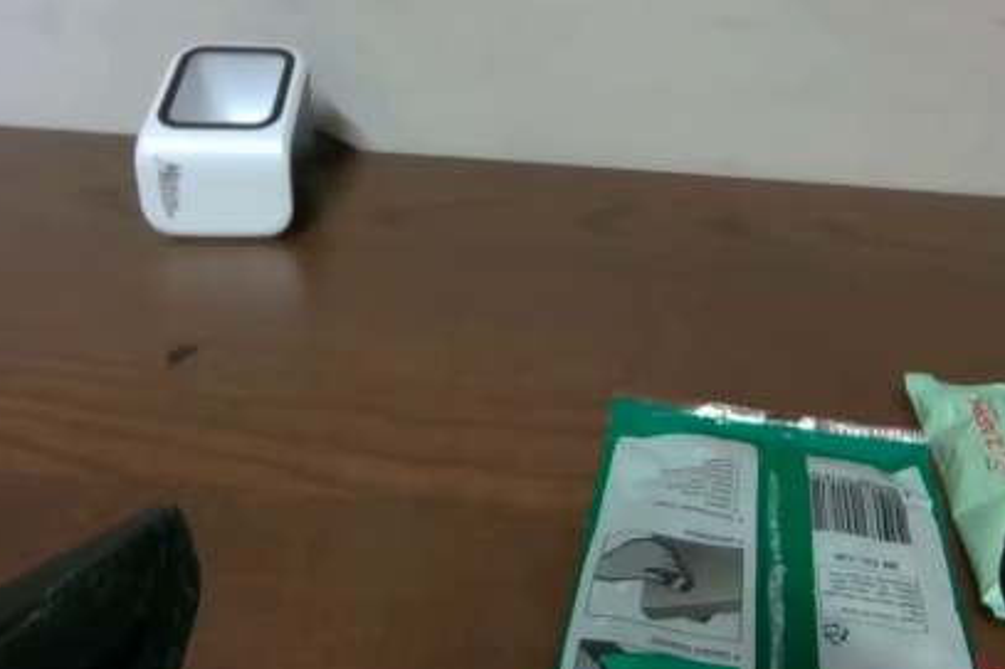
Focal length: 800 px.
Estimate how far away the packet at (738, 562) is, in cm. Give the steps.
Real span ≈ 13.2 cm
Endpoints: (581, 562), (946, 562)
Apparent span = 946 - 581 = 365 px
Depth = focal length × real span / apparent span = 800 × 13.2 / 365 = 28.9 cm
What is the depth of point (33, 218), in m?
0.498
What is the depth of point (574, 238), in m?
0.522
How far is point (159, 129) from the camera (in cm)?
46.9
